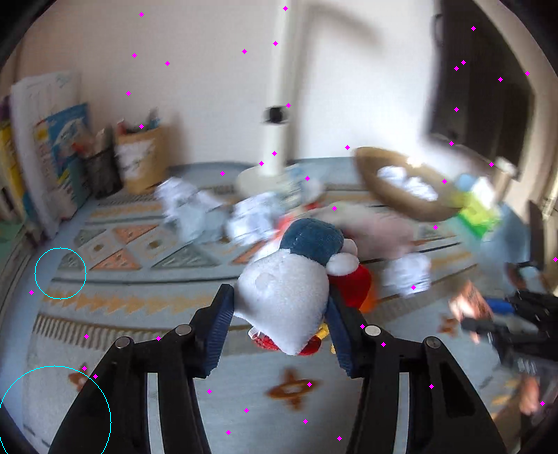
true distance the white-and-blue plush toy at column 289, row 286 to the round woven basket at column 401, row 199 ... 29.1 centimeters
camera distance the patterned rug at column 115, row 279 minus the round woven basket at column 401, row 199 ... -10.9 centimeters
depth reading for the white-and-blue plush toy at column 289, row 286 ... 10.0 centimeters
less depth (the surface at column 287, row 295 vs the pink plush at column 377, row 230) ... The surface at column 287, row 295
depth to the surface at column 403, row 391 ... 12.8 centimeters
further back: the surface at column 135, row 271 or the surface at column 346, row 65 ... The surface at column 346, row 65
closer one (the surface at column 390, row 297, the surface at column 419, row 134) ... The surface at column 390, row 297
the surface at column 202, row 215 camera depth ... 23.6 centimeters
